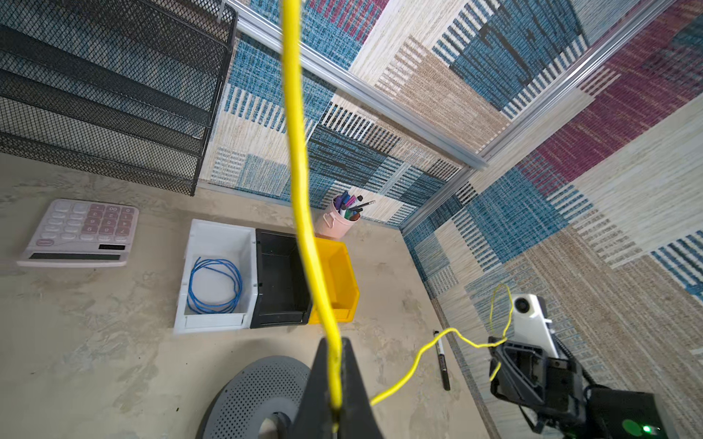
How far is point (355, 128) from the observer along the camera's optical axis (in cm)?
65.5

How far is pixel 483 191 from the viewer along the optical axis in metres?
0.821

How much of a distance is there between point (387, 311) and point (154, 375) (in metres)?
0.545

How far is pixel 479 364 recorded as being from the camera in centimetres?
75.0

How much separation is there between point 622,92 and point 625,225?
11.82 inches

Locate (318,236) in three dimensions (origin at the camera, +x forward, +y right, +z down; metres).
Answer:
(0.735, -0.057, 0.069)

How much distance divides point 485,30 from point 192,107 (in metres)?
0.634

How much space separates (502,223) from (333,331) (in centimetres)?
85.9

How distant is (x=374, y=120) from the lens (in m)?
0.651

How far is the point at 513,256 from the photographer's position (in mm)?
720

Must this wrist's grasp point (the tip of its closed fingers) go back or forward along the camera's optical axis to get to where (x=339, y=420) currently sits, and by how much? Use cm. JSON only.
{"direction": "back", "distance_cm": 3.5}

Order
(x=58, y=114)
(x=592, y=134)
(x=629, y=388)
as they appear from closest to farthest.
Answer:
(x=58, y=114), (x=629, y=388), (x=592, y=134)

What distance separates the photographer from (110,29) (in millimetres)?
396

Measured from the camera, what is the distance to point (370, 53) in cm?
51.8

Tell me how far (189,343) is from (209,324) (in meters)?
0.046

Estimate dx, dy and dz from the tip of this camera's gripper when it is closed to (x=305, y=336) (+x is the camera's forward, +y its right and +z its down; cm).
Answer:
(44.3, -7.0, 20.2)

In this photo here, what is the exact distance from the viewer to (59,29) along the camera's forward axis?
0.382m

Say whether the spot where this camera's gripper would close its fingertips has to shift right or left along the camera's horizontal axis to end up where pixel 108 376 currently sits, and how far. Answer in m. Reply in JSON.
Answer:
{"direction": "left", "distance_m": 0.323}

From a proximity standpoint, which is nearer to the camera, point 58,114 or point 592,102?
point 58,114

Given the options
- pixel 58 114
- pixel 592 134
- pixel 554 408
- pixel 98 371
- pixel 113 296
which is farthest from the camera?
pixel 592 134

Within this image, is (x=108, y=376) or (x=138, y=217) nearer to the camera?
(x=108, y=376)

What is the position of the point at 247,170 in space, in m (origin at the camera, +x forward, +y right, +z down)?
(0.669, -0.245, -0.106)

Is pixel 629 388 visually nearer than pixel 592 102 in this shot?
Yes

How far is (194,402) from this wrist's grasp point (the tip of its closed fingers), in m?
0.425

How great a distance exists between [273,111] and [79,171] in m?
0.402

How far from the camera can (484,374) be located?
0.732m

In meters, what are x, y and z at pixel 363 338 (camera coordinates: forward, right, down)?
(0.616, 0.066, 0.296)
